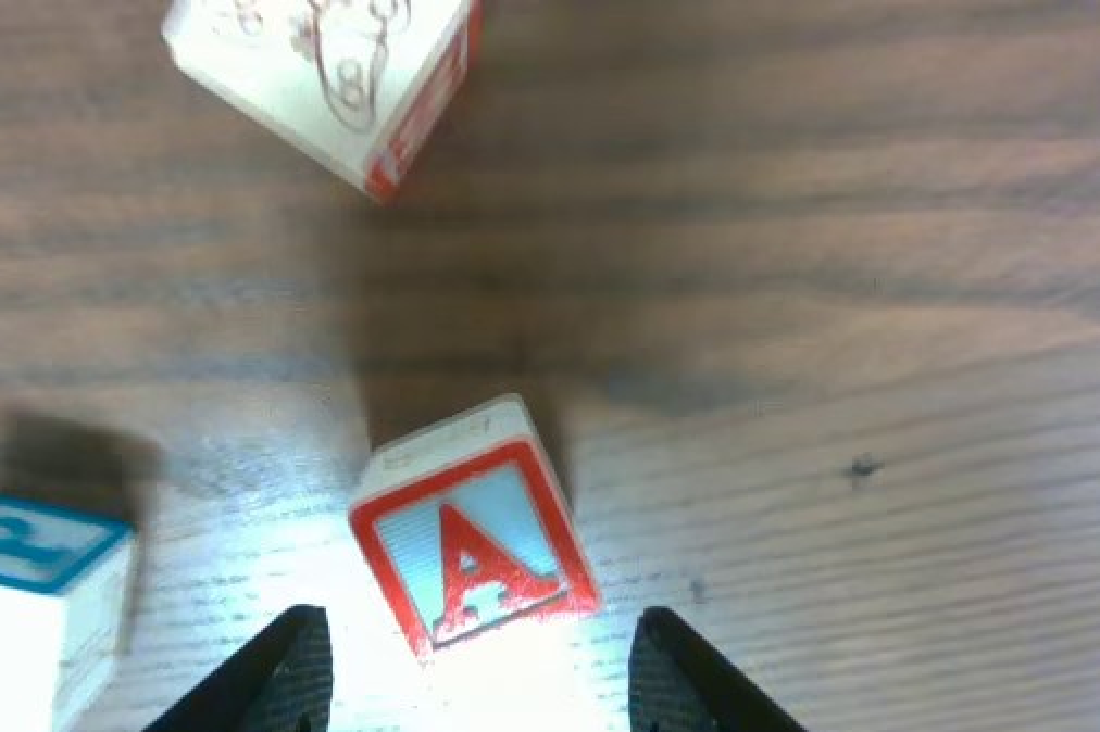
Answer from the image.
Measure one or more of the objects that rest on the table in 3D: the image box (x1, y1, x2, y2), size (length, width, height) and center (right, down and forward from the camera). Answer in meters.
- alphabet block: [350, 395, 600, 662]; [0.030, 0.030, 0.030]; [-0.013, 0.024, 0.116] m

